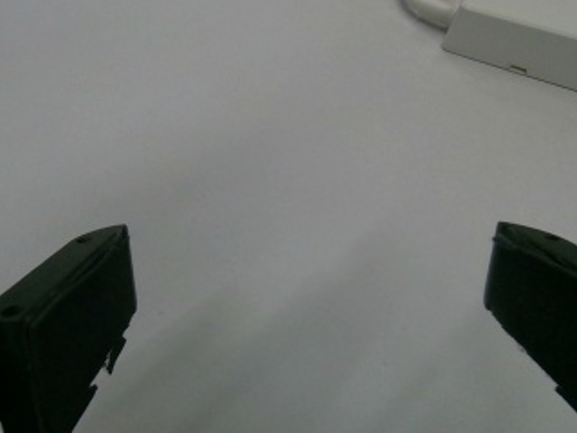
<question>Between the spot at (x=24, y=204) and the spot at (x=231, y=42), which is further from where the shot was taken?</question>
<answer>The spot at (x=231, y=42).</answer>
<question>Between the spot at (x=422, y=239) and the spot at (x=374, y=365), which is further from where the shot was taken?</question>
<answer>The spot at (x=422, y=239).</answer>
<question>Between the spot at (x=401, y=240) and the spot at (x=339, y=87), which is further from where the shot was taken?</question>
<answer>The spot at (x=339, y=87).</answer>
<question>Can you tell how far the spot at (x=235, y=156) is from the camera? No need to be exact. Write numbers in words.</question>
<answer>One hundred sixty-five millimetres.</answer>
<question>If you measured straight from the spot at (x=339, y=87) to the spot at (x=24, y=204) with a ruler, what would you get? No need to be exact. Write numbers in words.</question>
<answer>One hundred forty-eight millimetres.</answer>
